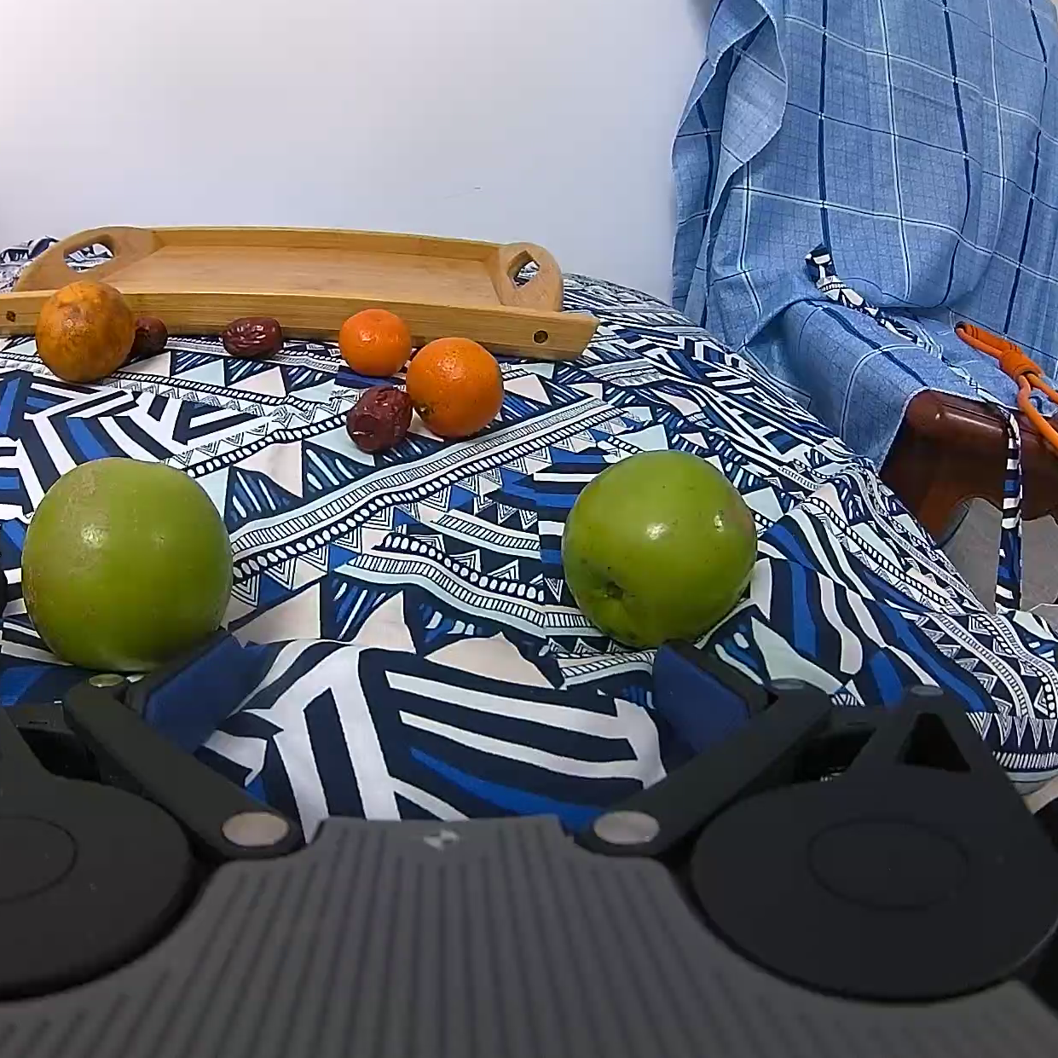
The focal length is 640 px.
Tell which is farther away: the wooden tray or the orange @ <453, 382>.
The wooden tray.
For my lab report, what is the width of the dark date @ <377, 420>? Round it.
3 cm.
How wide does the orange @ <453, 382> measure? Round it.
4 cm.
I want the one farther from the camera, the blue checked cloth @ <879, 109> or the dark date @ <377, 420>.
The blue checked cloth.
